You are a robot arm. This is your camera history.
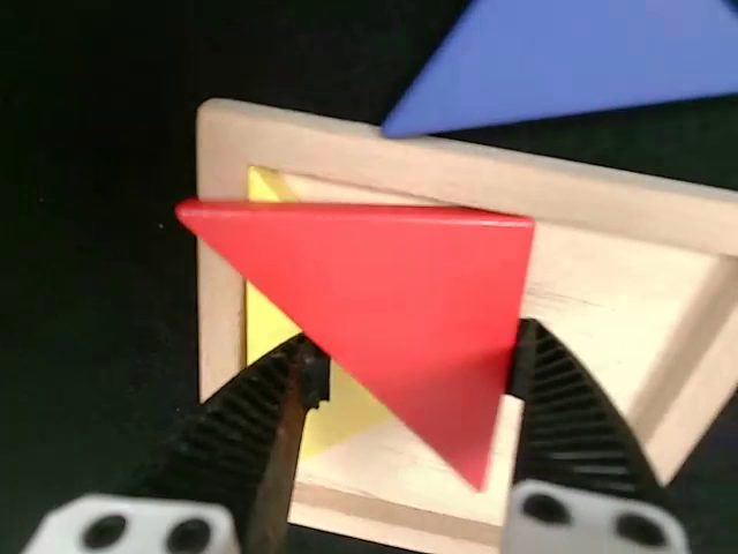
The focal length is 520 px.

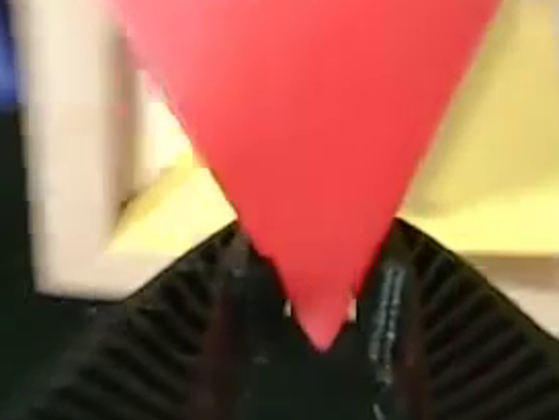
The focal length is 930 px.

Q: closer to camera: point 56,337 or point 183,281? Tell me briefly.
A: The nearer one is point 183,281.
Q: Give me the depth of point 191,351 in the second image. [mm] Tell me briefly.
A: That's 106 millimetres.
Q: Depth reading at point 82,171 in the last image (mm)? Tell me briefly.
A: Approximately 136 millimetres.
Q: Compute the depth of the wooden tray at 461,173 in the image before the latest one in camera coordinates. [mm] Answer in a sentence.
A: The wooden tray at 461,173 in the image before the latest one sits about 100 millimetres away.
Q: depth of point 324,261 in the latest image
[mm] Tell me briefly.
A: Around 125 millimetres.
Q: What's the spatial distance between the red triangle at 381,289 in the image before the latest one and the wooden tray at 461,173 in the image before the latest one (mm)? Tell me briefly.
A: Around 31 millimetres.
